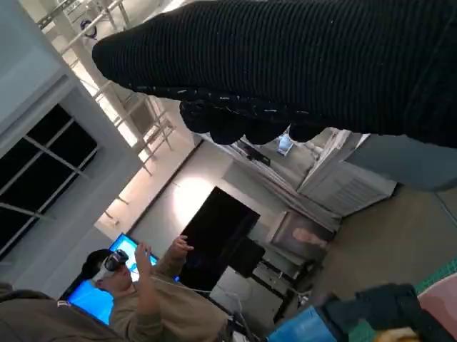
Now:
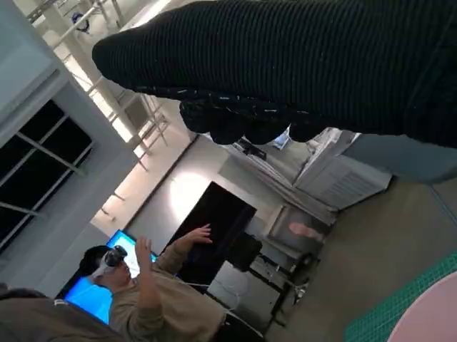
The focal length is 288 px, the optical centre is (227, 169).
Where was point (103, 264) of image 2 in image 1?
[103, 269]
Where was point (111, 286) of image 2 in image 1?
[112, 291]
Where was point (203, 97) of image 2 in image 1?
on the gripper
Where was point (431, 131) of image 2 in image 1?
on the gripper
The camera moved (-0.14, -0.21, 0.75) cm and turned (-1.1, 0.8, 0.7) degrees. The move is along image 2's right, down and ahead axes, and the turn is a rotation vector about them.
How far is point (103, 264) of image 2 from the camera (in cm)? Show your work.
In image 1: (103, 269)
Lens distortion: small
With the camera's turn undone = (103, 269) rotated by (1.1, -0.8, -0.7) degrees = (100, 265)
Shift in x = 100 − 103 = -3 px, too small to triangulate
Depth by eye ≈ 124.6 cm
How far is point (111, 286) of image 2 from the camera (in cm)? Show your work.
In image 1: (112, 291)
Lens distortion: small
With the camera's turn undone = (112, 291) rotated by (1.1, -0.8, -0.7) degrees = (110, 287)
Shift in x = 110 − 111 = -1 px, too small to triangulate
Depth by eye ≈ 125.0 cm
